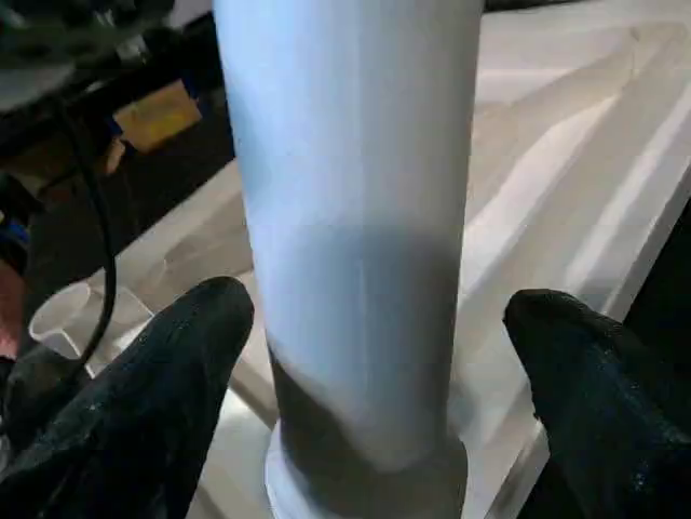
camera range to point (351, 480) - 0.079 m
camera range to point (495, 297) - 0.269 m
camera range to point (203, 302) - 0.068 m
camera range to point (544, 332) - 0.076 m
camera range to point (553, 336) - 0.074 m
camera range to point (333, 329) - 0.064 m
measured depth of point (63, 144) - 1.379 m
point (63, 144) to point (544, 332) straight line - 1.660 m
